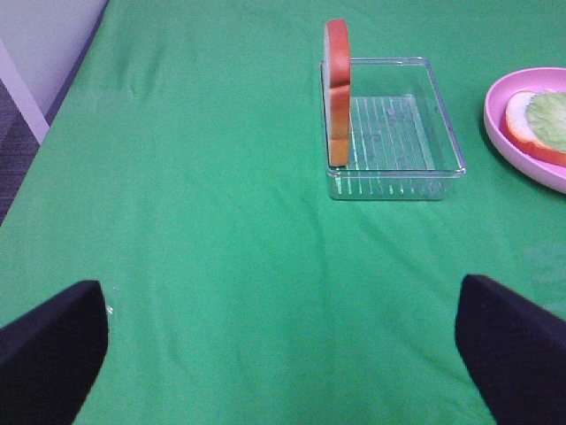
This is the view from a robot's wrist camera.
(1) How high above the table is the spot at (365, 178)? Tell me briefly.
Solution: It's 2.5cm up.
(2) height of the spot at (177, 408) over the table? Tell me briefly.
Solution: Its height is 0.0cm.
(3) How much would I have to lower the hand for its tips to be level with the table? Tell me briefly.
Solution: I'd estimate 24.5cm.
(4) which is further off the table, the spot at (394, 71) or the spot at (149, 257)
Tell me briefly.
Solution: The spot at (394, 71) is higher.
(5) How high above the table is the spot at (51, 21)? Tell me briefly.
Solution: Its height is 6.0cm.
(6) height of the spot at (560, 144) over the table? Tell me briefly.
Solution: Its height is 2.8cm.
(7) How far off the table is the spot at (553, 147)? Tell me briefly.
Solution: It's 2.7cm up.
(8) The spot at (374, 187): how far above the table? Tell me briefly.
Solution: Its height is 1.5cm.
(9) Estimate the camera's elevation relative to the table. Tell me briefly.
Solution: The camera is at 35.8cm.
